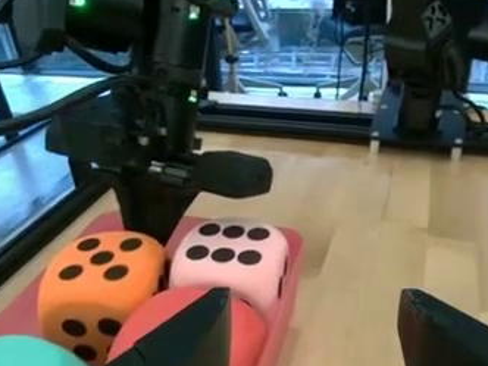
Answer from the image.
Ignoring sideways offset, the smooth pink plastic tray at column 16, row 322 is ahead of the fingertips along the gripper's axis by 19.5cm.
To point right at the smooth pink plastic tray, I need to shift 18.9cm left and 12.3cm down.
